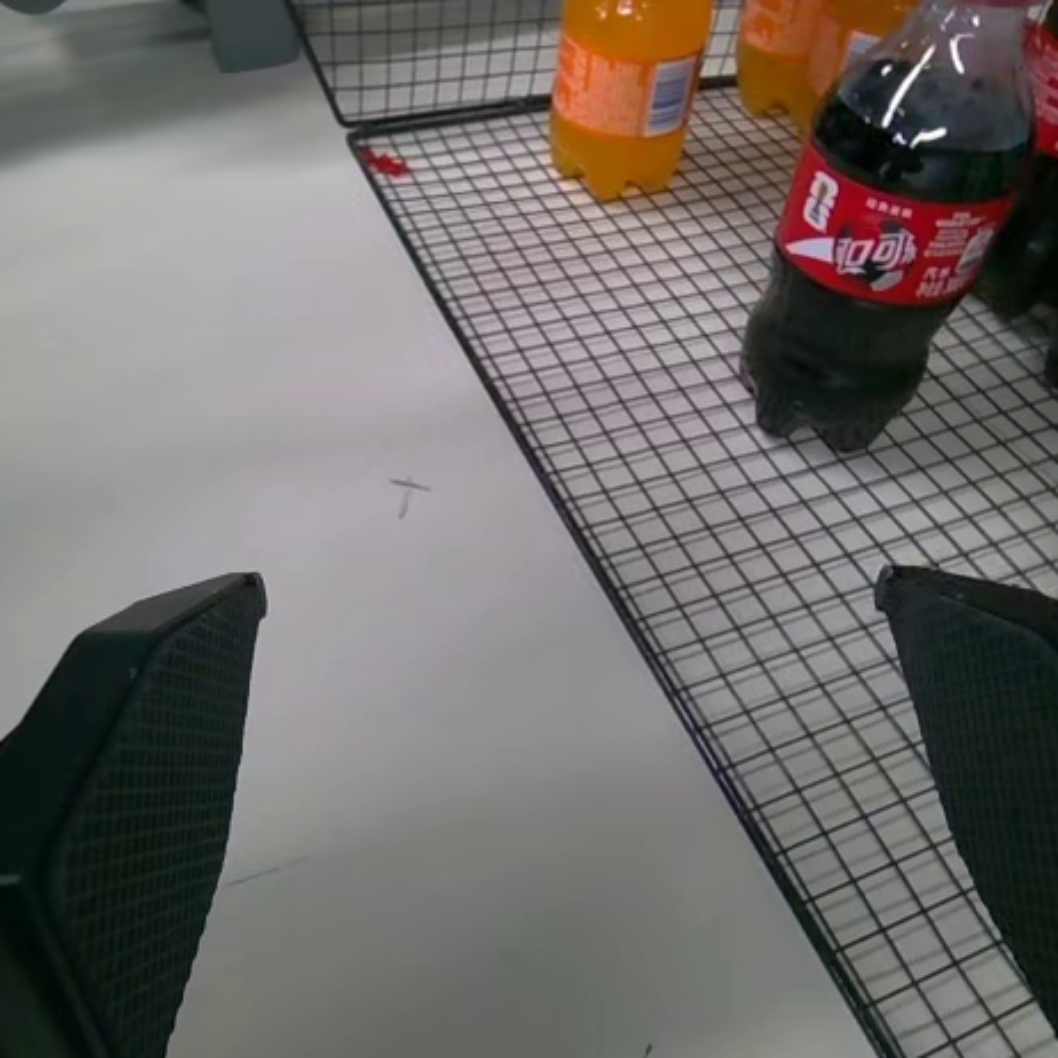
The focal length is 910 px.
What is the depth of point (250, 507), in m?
0.282
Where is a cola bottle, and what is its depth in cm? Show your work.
Position in the image: (908, 172)
Opposite edges: (795, 177), (985, 251)
Size in the image = √((985 - 795)² + (251 - 177)²) = 204 px
Real size ≈ 5.8 cm
Distance from the camera = focal length × real size / size in the image = 910 × 5.8 / 204 = 25.9 cm
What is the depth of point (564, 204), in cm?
40.2
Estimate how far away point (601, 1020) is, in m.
0.194
